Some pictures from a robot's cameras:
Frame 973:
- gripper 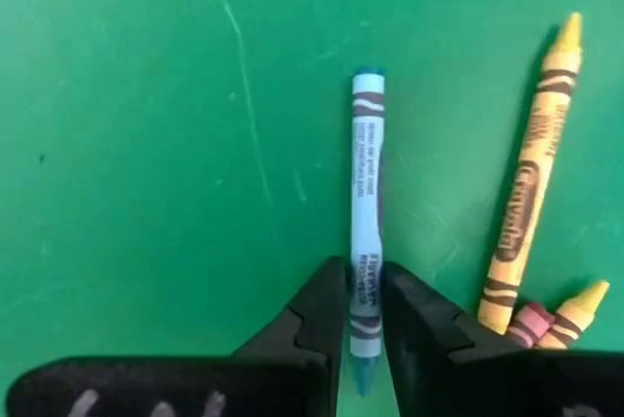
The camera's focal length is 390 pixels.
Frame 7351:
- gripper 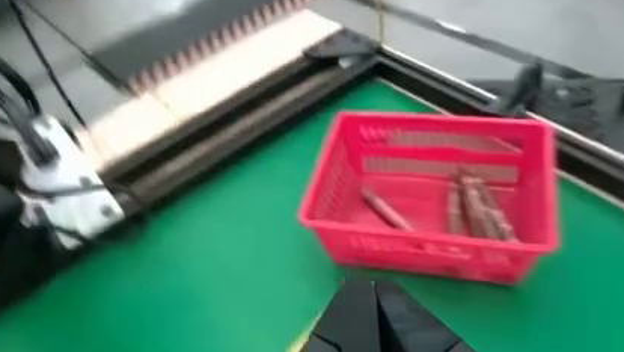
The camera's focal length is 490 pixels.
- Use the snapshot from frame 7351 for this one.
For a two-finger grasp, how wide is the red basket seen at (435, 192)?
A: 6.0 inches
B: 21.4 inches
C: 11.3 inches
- A: 6.0 inches
